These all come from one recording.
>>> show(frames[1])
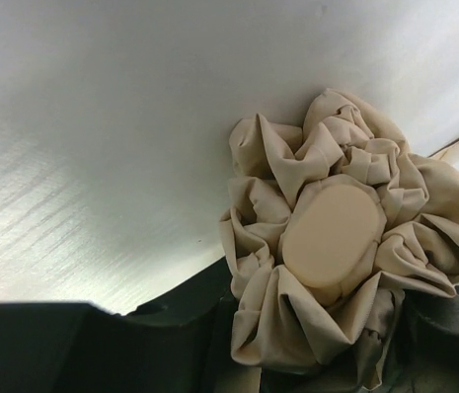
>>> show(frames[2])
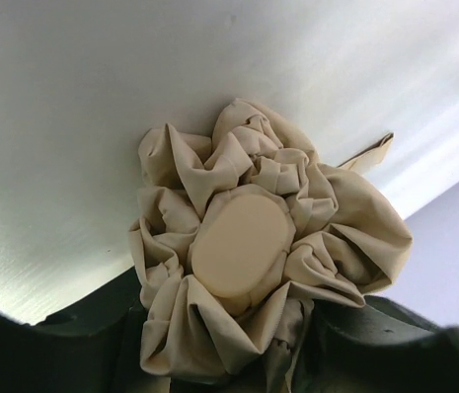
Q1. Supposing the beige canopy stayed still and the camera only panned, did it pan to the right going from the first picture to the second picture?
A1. yes

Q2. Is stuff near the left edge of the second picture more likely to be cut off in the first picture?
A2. no

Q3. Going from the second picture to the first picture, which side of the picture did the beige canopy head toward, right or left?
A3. right

